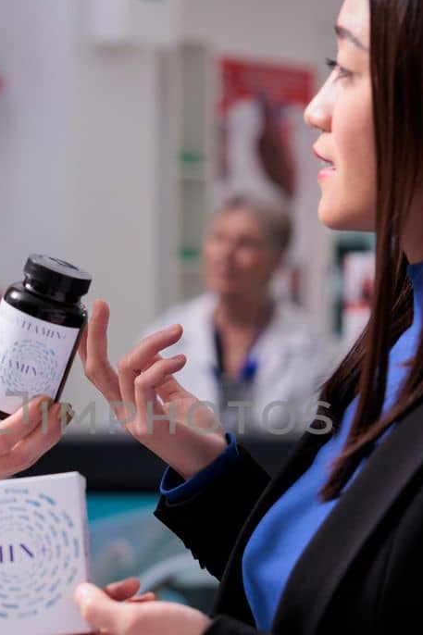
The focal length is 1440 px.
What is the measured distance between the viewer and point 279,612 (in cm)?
102

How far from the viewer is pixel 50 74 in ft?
18.1

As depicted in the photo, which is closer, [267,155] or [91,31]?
[91,31]

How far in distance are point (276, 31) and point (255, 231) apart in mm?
2891

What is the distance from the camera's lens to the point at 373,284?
1.11 m

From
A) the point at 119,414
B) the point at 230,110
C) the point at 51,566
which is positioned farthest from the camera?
the point at 230,110

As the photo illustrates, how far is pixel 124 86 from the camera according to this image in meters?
5.69

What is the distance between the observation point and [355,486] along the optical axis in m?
1.01

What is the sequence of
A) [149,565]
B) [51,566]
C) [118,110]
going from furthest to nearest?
[118,110]
[149,565]
[51,566]

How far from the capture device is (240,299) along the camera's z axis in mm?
4833

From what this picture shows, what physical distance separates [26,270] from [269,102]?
6322 mm

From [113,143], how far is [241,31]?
175 cm

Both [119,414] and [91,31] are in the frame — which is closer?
[119,414]

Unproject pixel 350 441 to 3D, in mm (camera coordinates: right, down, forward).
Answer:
(103, 92, 1074)

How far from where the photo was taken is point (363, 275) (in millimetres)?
3500

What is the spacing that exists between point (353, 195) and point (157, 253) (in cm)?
520

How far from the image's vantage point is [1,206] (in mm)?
5671

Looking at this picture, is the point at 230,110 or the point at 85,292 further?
the point at 230,110

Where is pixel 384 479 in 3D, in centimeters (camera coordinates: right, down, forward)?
(12, 11, 100)

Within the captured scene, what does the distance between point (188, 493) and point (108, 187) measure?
14.5 feet

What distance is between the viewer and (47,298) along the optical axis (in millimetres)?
1048

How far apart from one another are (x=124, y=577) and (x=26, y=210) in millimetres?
3309

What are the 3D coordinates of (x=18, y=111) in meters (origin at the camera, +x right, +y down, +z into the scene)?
(-0.75, -0.80, 5.61)
